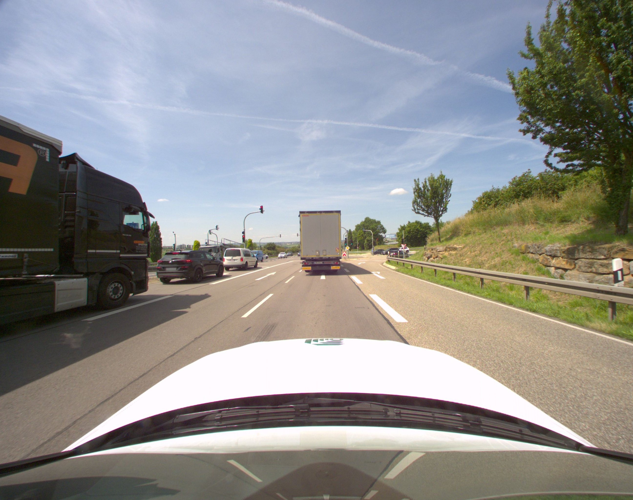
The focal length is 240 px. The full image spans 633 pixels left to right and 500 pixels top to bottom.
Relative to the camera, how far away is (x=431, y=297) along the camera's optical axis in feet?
24.7

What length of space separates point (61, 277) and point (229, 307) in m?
4.10

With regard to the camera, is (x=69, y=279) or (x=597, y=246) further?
(x=597, y=246)

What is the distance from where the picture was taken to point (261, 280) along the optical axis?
42.2ft

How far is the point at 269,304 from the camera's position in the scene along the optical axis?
22.9 feet

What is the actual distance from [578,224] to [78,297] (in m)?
16.6

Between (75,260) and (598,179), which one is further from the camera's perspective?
(598,179)

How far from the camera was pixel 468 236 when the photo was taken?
1645 cm

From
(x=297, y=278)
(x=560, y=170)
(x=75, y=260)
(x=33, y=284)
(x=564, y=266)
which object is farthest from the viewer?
(x=297, y=278)

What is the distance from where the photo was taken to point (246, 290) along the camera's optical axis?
368 inches

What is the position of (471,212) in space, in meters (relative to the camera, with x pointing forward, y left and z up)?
(19.11, -12.16, 2.86)

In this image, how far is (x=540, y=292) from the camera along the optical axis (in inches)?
301

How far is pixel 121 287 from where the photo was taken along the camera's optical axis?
680 centimetres

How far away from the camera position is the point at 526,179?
46.7 feet

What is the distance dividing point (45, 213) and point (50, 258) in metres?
0.95

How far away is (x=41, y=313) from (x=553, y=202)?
20.2 metres

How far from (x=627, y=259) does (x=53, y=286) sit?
1410cm

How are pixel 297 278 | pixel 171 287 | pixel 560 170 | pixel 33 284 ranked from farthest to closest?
pixel 297 278 > pixel 171 287 > pixel 560 170 > pixel 33 284

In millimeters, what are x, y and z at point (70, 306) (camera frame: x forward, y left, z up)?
(5422, 5731, -1314)

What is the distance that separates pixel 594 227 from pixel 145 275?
15.9 m

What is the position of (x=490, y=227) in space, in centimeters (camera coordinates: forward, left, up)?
(1507, -1082, 134)

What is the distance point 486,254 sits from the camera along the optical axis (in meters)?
12.6

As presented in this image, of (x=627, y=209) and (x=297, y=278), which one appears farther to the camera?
(x=297, y=278)
